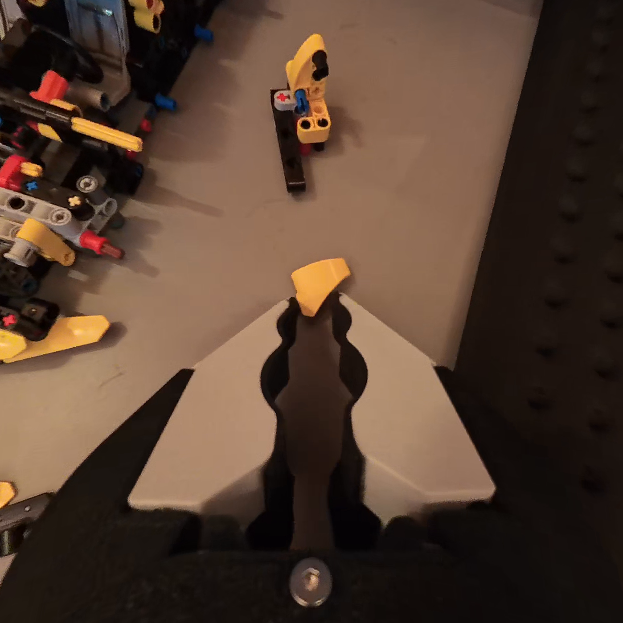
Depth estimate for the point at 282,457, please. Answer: 7.4 cm
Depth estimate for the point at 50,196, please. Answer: 13.6 cm
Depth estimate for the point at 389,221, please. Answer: 17.4 cm
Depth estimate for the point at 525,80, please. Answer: 20.3 cm
